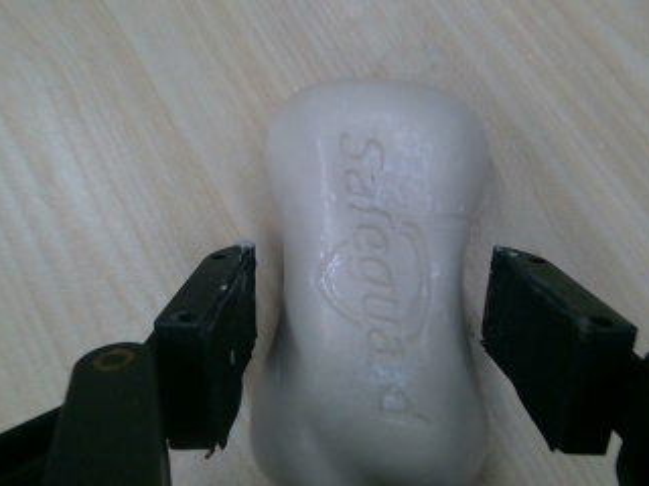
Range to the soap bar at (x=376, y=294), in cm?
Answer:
9.0
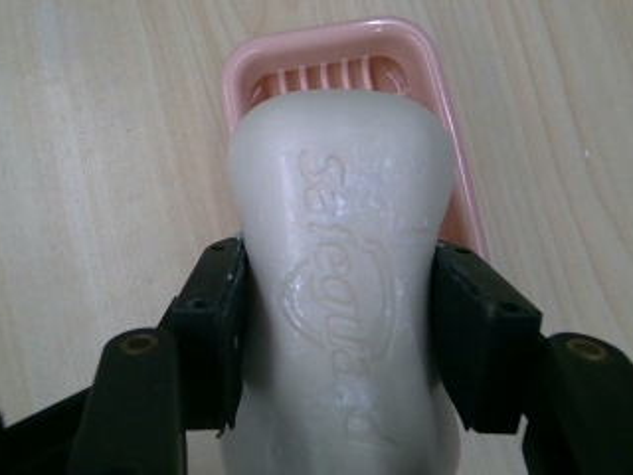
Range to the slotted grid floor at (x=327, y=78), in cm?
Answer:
16.8
